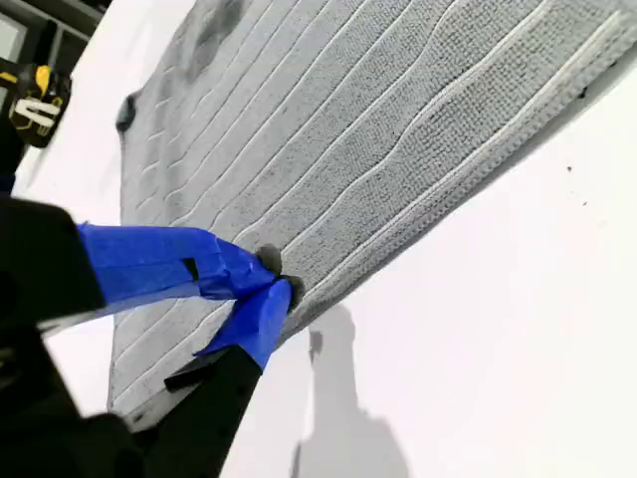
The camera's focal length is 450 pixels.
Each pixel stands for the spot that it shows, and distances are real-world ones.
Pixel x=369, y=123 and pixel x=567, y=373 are 10.8 cm apart.
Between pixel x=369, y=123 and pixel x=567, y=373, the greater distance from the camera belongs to pixel x=369, y=123.
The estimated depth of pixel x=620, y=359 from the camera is 9.3 cm.
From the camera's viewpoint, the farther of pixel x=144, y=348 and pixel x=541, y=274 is pixel x=144, y=348.
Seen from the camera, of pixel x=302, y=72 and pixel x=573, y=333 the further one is pixel x=302, y=72.
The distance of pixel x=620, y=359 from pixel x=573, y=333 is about 1.0 cm.
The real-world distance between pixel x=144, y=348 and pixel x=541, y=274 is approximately 19.9 cm.
